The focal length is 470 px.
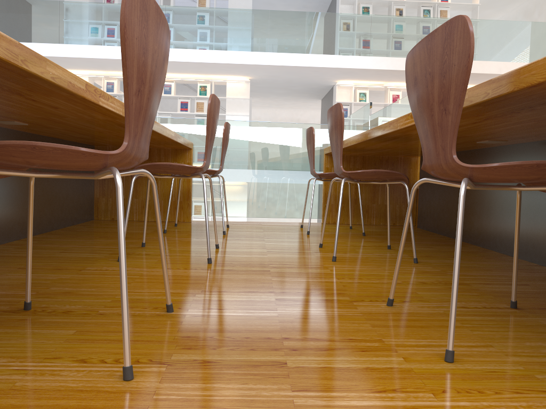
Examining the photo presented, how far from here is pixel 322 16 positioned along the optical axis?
8379 millimetres

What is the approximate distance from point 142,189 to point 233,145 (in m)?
0.78

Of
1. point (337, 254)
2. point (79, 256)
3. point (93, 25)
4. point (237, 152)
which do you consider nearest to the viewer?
point (79, 256)

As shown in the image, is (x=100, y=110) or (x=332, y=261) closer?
(x=100, y=110)

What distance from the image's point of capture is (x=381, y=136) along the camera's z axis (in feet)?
7.06

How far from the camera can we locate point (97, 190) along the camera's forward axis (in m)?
3.55

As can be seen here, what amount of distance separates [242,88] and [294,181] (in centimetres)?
612

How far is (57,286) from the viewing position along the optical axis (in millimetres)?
1463

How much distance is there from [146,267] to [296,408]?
119cm

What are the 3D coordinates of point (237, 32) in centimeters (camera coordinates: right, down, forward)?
(-63, -303, 833)

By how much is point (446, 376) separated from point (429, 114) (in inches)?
23.1

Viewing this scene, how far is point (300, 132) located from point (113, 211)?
158cm

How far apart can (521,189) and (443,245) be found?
5.40ft

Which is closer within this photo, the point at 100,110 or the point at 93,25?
the point at 100,110

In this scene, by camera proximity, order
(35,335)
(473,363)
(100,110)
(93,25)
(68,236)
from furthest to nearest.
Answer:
(93,25)
(68,236)
(100,110)
(35,335)
(473,363)

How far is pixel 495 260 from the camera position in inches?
86.6

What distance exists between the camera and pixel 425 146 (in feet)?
3.89

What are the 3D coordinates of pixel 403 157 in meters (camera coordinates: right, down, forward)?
(1.05, -0.38, 3.79)

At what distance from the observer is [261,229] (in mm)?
3223

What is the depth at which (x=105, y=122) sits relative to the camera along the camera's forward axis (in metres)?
1.90

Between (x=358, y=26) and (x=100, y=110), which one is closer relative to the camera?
(x=100, y=110)

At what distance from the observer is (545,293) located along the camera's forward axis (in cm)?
155

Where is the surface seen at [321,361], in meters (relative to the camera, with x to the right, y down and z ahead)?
(0.09, 0.31, 0.92)
